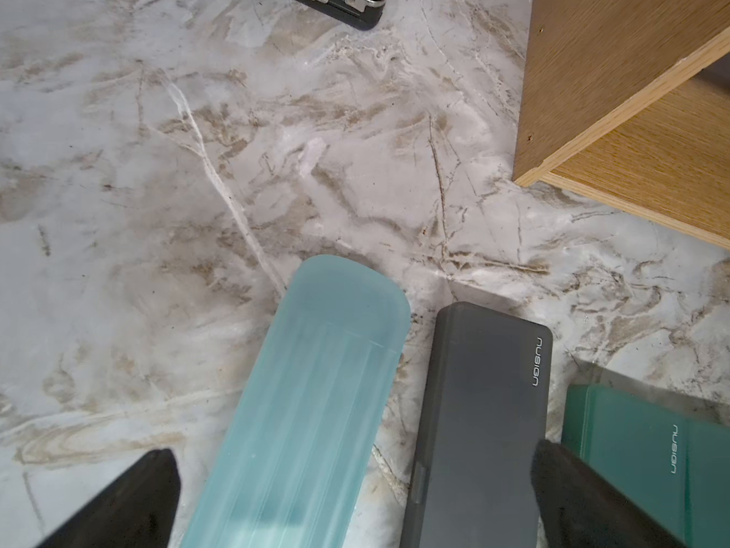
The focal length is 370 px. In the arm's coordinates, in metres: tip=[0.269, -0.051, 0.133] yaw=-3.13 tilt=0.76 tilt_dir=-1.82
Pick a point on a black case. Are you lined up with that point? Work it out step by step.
Black case: at (474, 427)
Spot straight below the gripper: (307, 410)
Gap right in the picture ≈ 0.092 m
Gap up in the picture ≈ -0.010 m
Picture right, in the arm's axes = (cos(yaw), sin(yaw)) = (cos(-3.13), sin(-3.13)) = (-1.000, -0.012)
Picture up, in the arm's axes = (-sin(yaw), cos(yaw)) = (0.012, -1.000)
Move = gap right * picture right + gap up * picture up = 0.092 * (-1.000, -0.012) + (-0.010) * (0.012, -1.000) = (-0.092, 0.009) m
Goal = tip + move = (0.269, -0.051) + (-0.092, 0.009) = (0.177, -0.042) m
Length of the move = sqrt((-0.092)^2 + 0.009^2) = 0.092 m
Lined up (within 0.02 m)? 0.092 >= 0.02, so no
